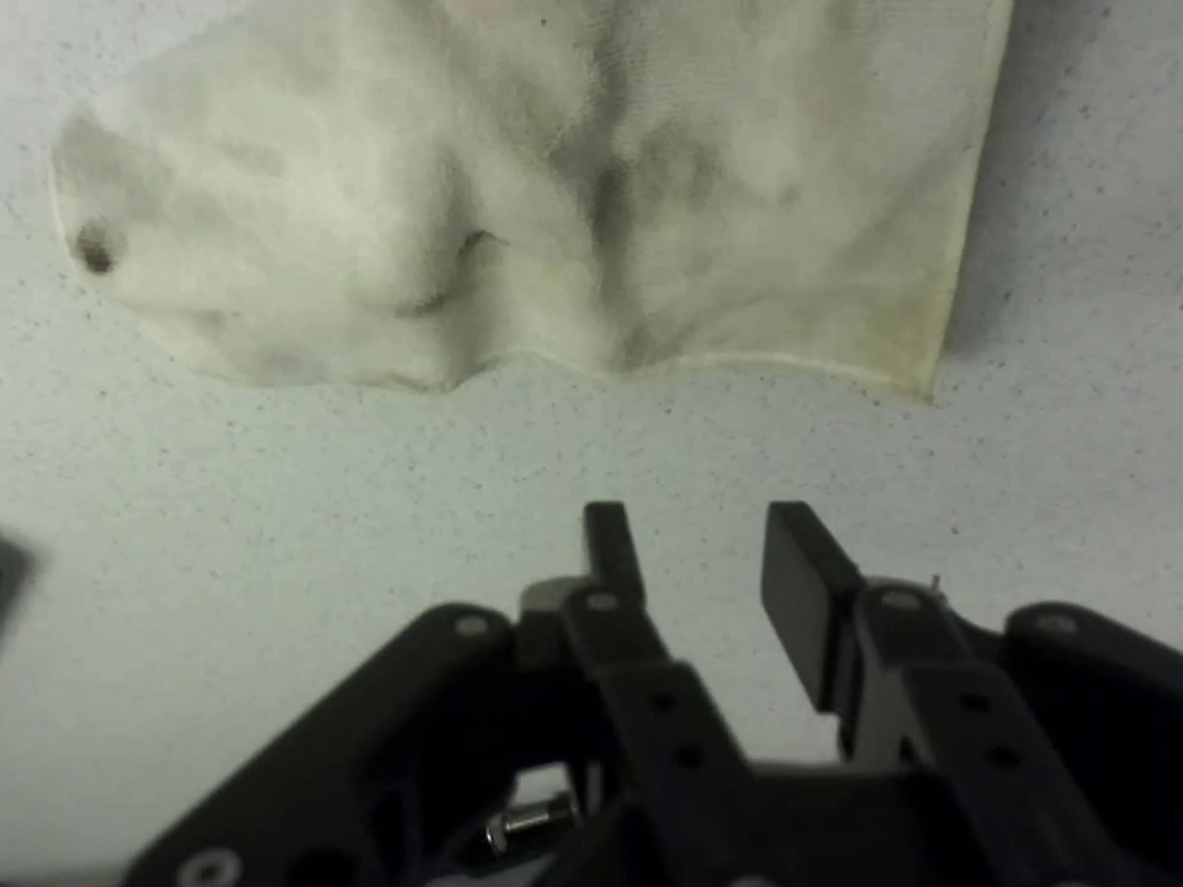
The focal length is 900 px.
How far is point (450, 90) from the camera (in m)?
0.280
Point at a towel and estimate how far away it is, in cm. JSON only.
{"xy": [392, 192], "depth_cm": 30.3}
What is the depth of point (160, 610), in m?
0.455
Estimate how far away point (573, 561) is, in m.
0.407
